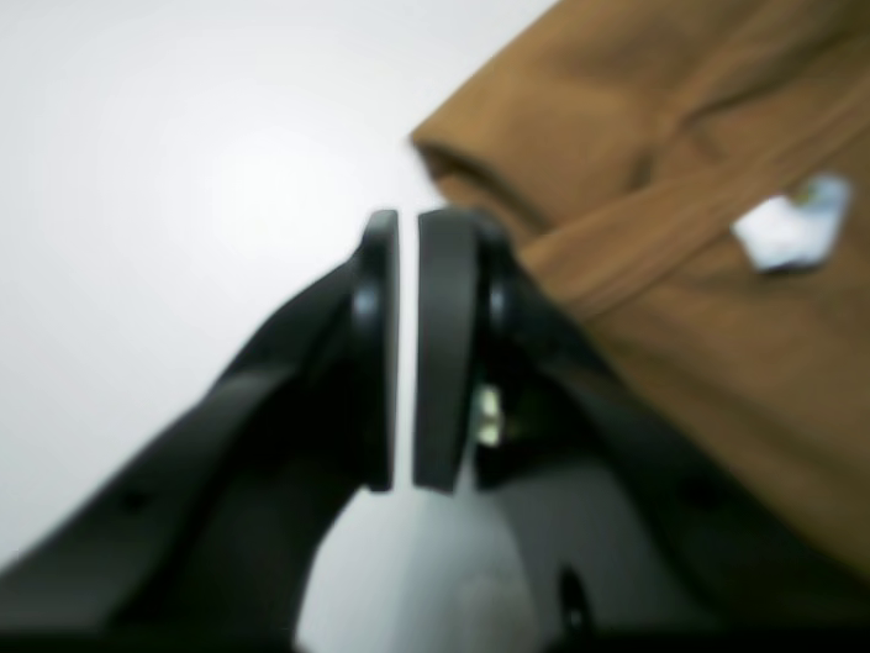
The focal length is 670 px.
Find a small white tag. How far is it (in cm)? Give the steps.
Location: (789, 230)
Edge pixels: (748, 254), (848, 205)
Size in pixels = sqrt((848 - 748)**2 + (254 - 205)**2) = 111 px
Physical size ~ 2.6 cm
Distance = focal length * physical size / size in pixels = 670 * 2.6 / 111 = 15.7 cm
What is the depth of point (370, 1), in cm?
18.1
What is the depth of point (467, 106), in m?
0.173
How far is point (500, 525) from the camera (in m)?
0.170
